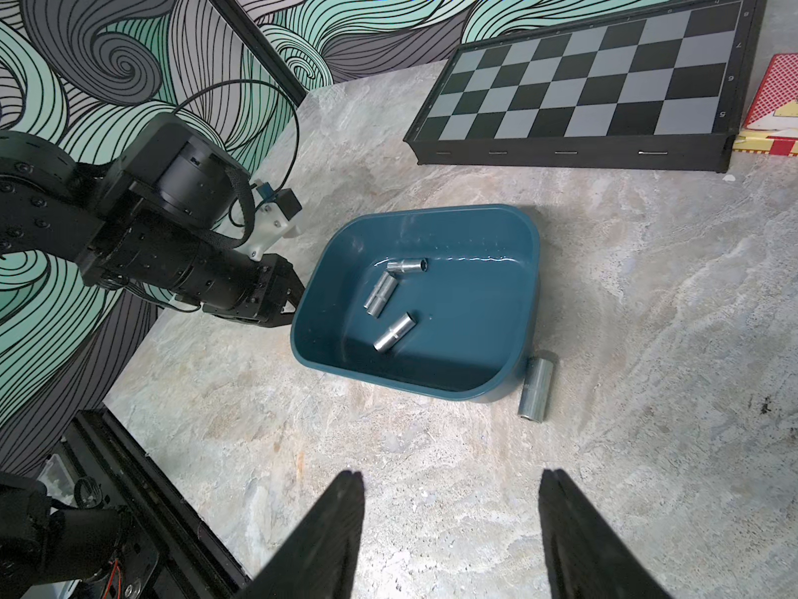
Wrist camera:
- How far is it, along the gripper's heading, from the fingertips to the silver socket at (398,329)? [metres] Number only.
= 0.229
- On which side, left or right, of the fingers is the silver socket at (398,329)?
= left
